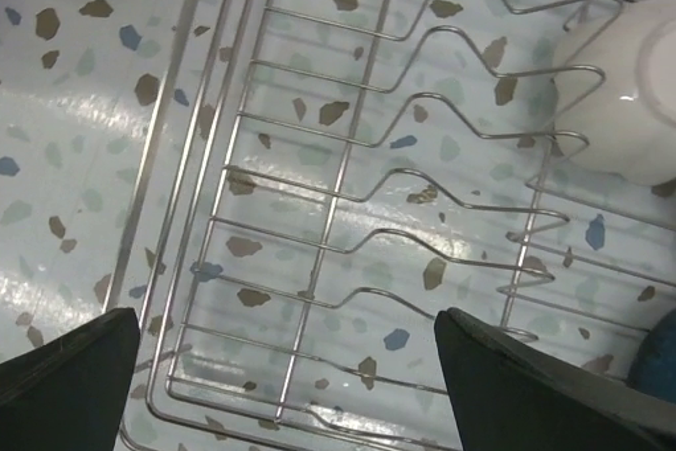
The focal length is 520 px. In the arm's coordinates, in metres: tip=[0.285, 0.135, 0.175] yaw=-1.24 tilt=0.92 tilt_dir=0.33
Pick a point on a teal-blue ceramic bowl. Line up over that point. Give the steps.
Teal-blue ceramic bowl: pixel (670, 356)
Where the gripper would land: (285, 301)
Offset right in the image ≈ 0.199 m
Offset up in the image ≈ -0.026 m
Image right, in the arm's axes = (cos(yaw), sin(yaw)) = (cos(-1.24), sin(-1.24)) = (0.325, -0.946)
Image up, in the arm's axes = (-sin(yaw), cos(yaw)) = (0.946, 0.325)
Move = offset right × image right + offset up × image up = 0.199 × (0.325, -0.946) + (-0.026) × (0.946, 0.325) = (0.040, -0.197) m
Goal = tip + move = (0.285, 0.135) + (0.040, -0.197) = (0.325, -0.062) m
Distance to move = √(0.040² + (-0.197)²) = 0.201 m
Lined up already (within 0.02 m)? 0.201 ≥ 0.02, so no
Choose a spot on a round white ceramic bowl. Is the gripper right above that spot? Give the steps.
Round white ceramic bowl: pixel (643, 91)
Where the gripper would land: (285, 301)
Offset right in the image ≈ 0.169 m
Offset up in the image ≈ 0.103 m
Image right, in the arm's axes = (cos(yaw), sin(yaw)) = (cos(-1.24), sin(-1.24)) = (0.325, -0.946)
Image up, in the arm's axes = (-sin(yaw), cos(yaw)) = (0.946, 0.325)
Move = offset right × image right + offset up × image up = 0.169 × (0.325, -0.946) + 0.103 × (0.946, 0.325) = (0.152, -0.126) m
Goal = tip + move = (0.285, 0.135) + (0.152, -0.126) = (0.437, 0.009) m
Distance to move = √(0.152² + (-0.126)²) = 0.197 m
Lined up (within 0.02 m)? 0.197 ≥ 0.02, so no
